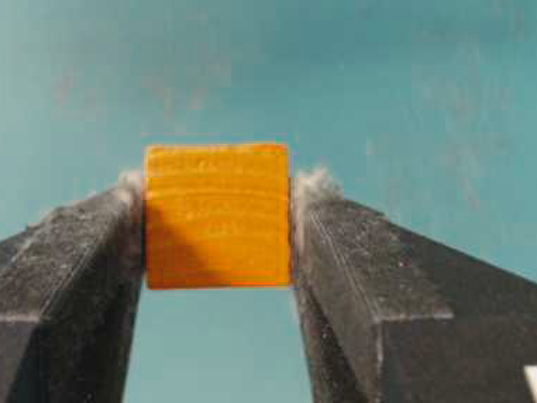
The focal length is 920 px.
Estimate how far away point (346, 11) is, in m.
0.303
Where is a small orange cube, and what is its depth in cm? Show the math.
Location: (216, 214)
Opposite edges: (144, 218), (291, 214)
Size in pixels = sqrt((291 - 144)^2 + (218 - 214)^2) = 147 px
Actual size ≈ 2.2 cm
Distance from the camera = focal length * actual size / size in pixels = 920 * 2.2 / 147 = 13.8 cm
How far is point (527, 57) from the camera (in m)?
0.303
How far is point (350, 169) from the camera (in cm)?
29.6
